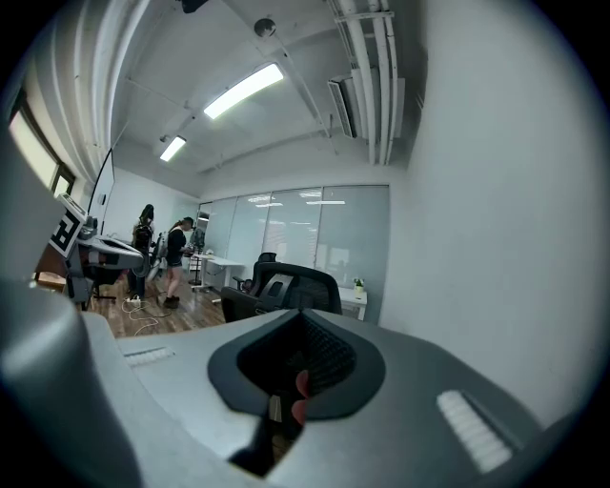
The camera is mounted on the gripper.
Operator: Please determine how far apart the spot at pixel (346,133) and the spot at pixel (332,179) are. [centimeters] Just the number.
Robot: 74.5
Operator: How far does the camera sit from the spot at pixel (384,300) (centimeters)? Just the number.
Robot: 168.5
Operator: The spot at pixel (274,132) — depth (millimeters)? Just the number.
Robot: 2331
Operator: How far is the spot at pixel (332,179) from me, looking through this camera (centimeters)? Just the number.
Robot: 224.8
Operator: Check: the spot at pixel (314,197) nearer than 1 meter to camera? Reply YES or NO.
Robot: NO
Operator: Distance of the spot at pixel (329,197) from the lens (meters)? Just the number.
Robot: 2.247
